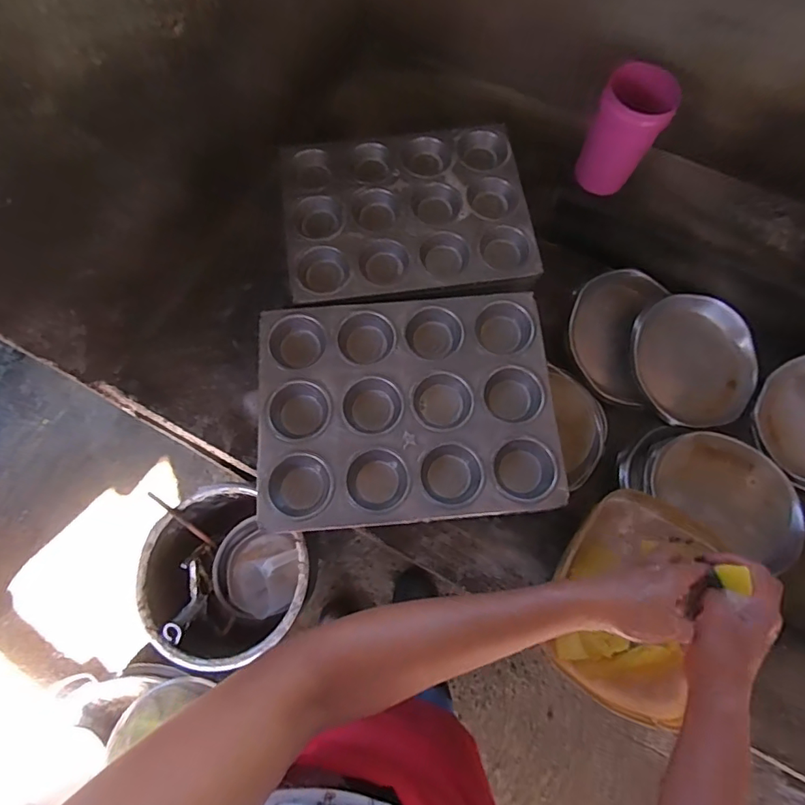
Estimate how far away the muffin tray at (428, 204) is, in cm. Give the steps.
Edges: (284, 233), (527, 204)
Actual size ≈ 32.5 cm
Size in the image = √((527 − 284)² + (233 − 204)²) = 245 px
Focal length ≈ 490 px
Depth = focal length × actual size / size in the image = 490 × 32.5 / 245 = 65.0 cm
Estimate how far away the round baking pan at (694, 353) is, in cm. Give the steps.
Edges: (693, 294), (693, 428)
Actual size ≈ 19.9 cm
Size in the image = 428 − 294 = 134 px
Depth = focal length × actual size / size in the image = 490 × 19.9 / 134 = 72.8 cm
